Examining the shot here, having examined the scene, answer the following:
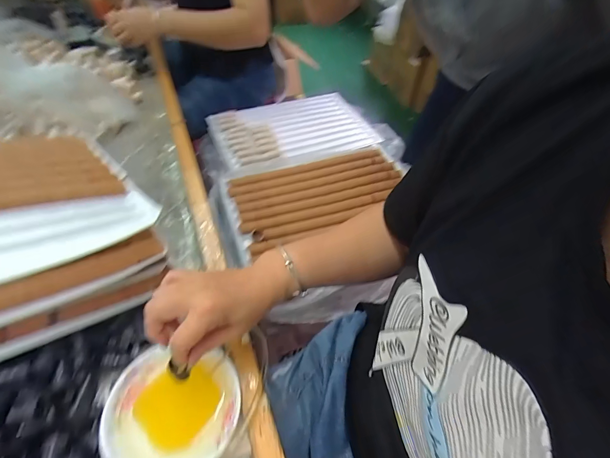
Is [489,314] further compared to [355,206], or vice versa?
[355,206]

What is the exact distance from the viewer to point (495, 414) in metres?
0.19

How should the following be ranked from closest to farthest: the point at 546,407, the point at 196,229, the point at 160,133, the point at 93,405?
the point at 546,407
the point at 93,405
the point at 196,229
the point at 160,133

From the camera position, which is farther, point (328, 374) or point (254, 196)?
point (254, 196)

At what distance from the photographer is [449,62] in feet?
1.75

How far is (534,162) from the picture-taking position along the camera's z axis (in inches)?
7.49

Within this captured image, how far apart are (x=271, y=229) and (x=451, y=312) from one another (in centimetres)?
48.1

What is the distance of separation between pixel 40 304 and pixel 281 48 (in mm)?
1588

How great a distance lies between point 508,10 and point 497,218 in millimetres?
340

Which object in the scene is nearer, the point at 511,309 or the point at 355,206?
the point at 511,309

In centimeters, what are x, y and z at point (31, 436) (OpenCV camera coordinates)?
(-25.2, 19.1, 30.3)

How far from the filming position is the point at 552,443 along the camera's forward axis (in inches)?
6.61

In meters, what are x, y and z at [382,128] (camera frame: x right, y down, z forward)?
(0.245, -0.320, 1.041)

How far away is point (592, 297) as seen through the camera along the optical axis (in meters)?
0.16

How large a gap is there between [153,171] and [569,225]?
63.7 centimetres

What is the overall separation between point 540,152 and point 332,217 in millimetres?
529

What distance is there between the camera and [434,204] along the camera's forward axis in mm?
266

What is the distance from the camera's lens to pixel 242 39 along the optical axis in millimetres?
801

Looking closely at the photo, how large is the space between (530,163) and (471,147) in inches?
1.79

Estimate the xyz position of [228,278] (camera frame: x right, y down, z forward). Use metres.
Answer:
(-0.079, 0.051, 0.337)

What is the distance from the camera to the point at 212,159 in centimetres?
95.1

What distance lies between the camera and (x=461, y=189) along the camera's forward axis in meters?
0.24

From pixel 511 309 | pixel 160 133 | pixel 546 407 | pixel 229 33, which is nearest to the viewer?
pixel 546 407
